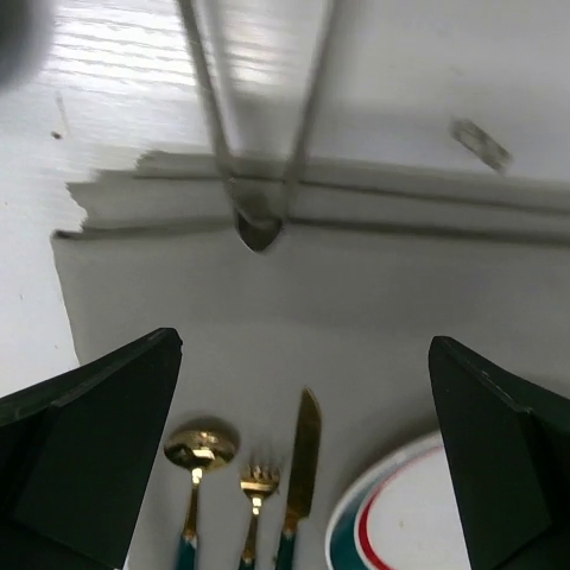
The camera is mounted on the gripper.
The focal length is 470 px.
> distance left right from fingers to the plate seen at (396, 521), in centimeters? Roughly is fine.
right: 5
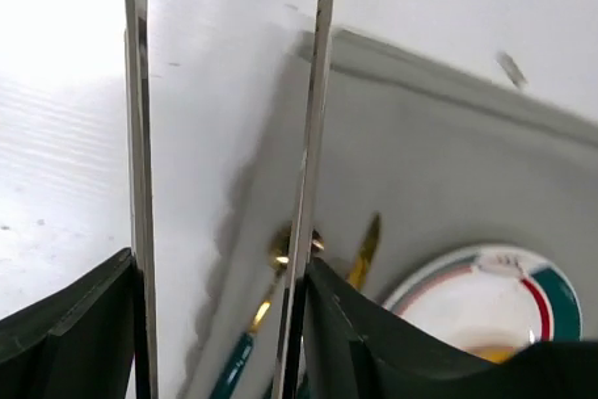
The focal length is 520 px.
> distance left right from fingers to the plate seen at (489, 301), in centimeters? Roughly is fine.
right: 22
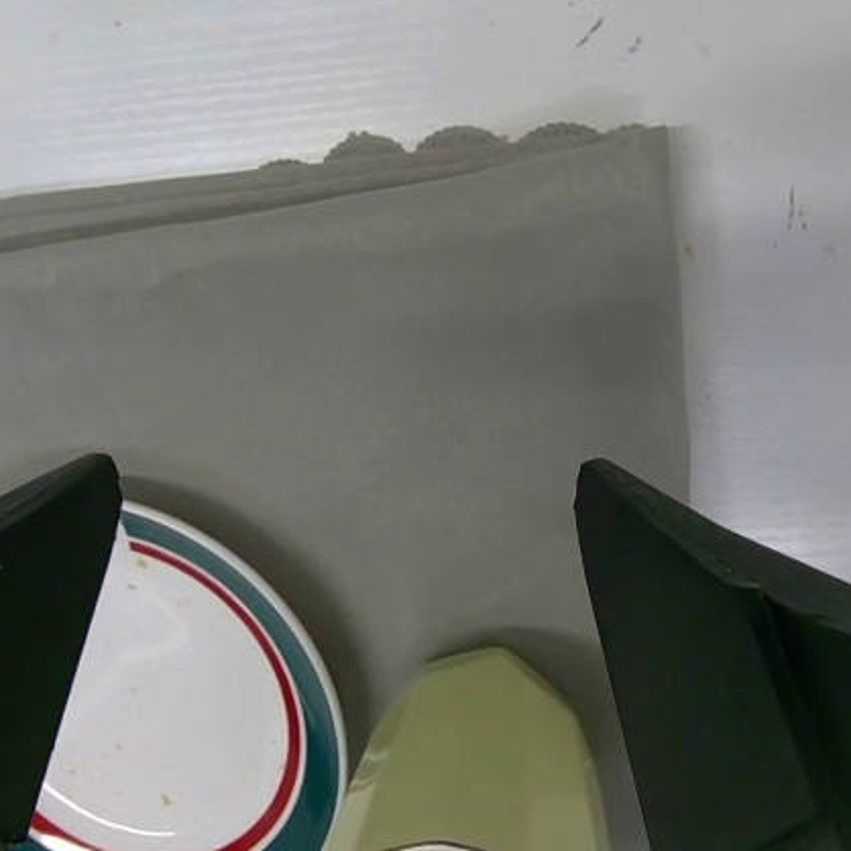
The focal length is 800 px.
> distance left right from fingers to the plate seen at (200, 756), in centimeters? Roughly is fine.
left: 7
